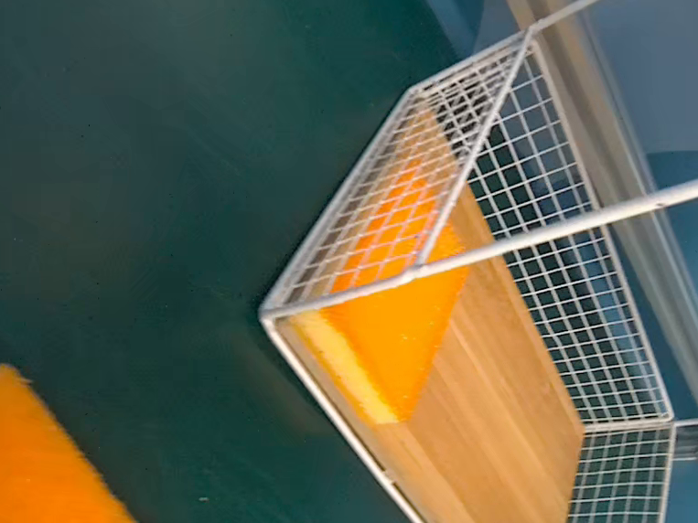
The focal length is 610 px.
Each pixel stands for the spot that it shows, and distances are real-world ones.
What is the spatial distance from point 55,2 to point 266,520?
19.2 cm

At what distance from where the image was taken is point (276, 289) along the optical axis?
26.8cm

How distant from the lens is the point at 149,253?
0.771ft

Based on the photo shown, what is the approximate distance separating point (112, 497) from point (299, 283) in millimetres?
113

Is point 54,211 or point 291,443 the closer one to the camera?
point 54,211

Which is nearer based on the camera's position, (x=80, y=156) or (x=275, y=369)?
(x=80, y=156)

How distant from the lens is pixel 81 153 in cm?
22.5

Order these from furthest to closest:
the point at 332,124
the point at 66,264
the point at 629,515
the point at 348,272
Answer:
the point at 629,515, the point at 332,124, the point at 348,272, the point at 66,264

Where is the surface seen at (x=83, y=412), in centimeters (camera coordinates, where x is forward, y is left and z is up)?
(20.4, 8.8, -4.8)

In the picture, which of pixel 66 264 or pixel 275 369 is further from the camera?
pixel 275 369

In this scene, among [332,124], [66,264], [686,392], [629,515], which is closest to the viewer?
[66,264]

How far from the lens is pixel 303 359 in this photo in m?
0.267

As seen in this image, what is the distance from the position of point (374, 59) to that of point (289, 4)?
2.45 inches

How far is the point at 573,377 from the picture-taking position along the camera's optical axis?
0.466 metres

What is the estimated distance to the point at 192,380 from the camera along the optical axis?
0.236m

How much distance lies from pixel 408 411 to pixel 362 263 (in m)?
0.073

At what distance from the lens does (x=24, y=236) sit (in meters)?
0.204

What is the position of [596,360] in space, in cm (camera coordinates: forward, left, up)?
(47.7, -19.9, -7.6)

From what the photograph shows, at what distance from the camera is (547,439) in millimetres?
426

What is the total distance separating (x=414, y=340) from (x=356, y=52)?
15.4 centimetres

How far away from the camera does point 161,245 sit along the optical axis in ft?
0.784

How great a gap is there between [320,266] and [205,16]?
0.107m

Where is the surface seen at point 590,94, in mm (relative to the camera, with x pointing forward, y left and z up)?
(380, -145, 90)
